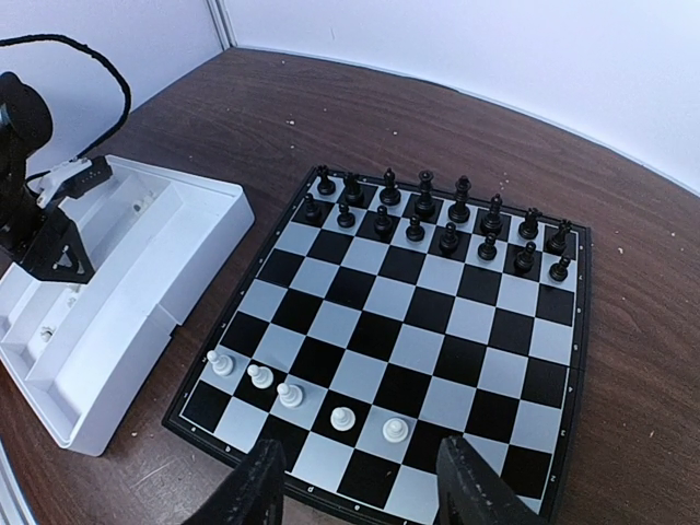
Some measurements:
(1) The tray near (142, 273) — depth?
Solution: 13.2in
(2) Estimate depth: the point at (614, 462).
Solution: 7.6in
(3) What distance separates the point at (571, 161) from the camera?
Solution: 14.6in
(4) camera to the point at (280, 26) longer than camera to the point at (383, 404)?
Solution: Yes
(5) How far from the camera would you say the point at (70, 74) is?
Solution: 18.4in
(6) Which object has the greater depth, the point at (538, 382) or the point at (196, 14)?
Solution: The point at (196, 14)
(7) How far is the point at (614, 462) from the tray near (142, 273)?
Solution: 17.5in
